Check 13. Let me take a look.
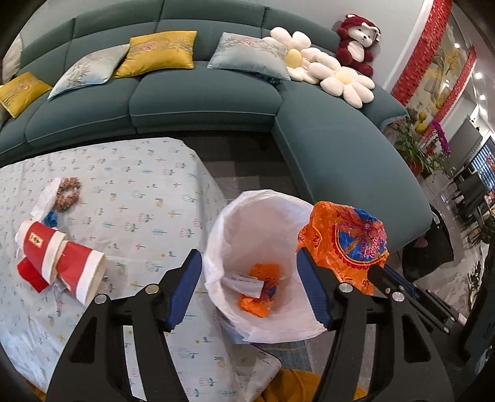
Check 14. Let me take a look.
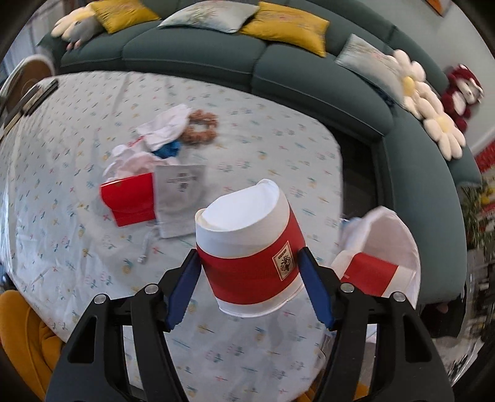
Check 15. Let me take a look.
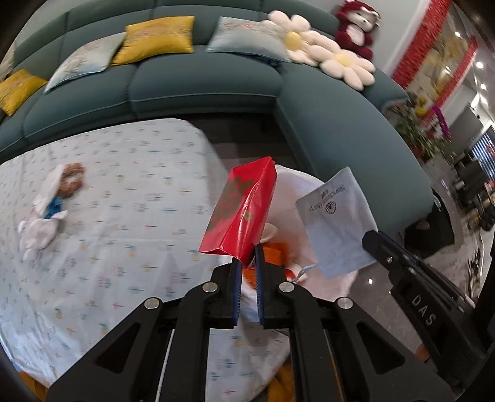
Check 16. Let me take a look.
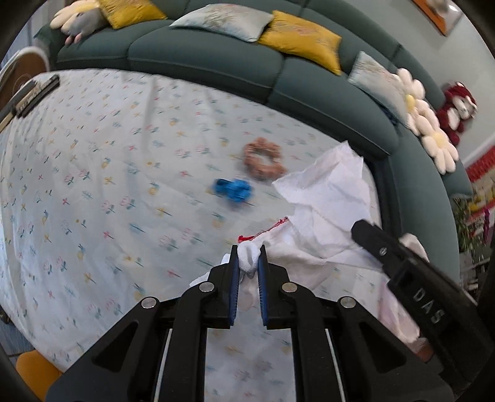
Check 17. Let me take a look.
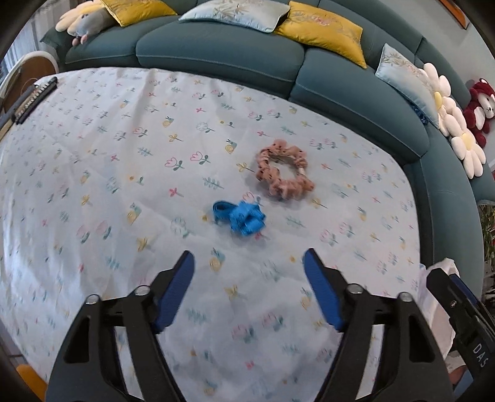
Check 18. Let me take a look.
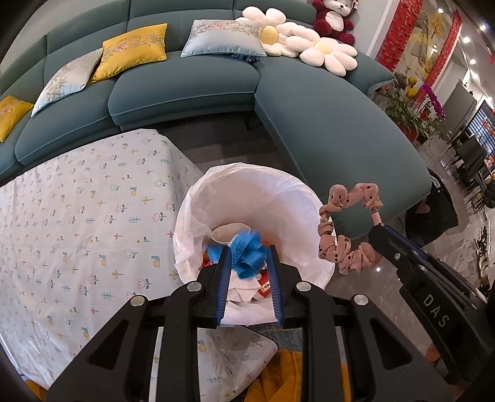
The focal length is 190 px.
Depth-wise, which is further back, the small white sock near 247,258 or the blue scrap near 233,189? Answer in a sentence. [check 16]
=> That's the blue scrap.
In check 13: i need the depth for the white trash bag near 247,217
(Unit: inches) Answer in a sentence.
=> I'd say 14.0 inches.
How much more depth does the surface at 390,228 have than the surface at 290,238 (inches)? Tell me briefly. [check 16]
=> Roughly 20.7 inches.
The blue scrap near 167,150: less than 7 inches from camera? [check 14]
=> no
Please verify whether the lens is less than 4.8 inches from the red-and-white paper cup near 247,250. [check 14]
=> yes
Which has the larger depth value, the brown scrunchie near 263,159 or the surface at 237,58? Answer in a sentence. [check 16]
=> The surface at 237,58 is the more distant one.
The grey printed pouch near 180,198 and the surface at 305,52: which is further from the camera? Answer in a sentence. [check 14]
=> The surface at 305,52 is farther.
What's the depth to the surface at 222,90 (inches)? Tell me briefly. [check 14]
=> Depth: 15.0 inches.
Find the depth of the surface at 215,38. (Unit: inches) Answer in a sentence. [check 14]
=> It's 23.9 inches away.
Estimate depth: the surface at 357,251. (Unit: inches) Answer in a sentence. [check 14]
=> I'd say 9.8 inches.
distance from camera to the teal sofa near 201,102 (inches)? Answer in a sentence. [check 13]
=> It's 28.3 inches away.
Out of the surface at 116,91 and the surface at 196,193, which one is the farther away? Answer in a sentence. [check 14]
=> The surface at 116,91 lies farther out.
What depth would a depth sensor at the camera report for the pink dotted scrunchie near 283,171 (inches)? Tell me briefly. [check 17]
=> About 8.9 inches.
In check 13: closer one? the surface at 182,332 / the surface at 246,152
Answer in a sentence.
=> The surface at 182,332 is the nearer one.
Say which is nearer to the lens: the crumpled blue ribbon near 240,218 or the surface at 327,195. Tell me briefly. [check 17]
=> The crumpled blue ribbon near 240,218, it seems.
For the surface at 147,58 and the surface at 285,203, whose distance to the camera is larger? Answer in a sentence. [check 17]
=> The surface at 147,58 is further away.
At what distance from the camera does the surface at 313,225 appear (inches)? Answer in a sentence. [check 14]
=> That's 11.3 inches.
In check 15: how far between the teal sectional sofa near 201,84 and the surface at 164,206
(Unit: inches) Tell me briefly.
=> Close to 25.1 inches.
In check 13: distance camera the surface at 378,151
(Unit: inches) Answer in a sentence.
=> It's about 28.3 inches away.
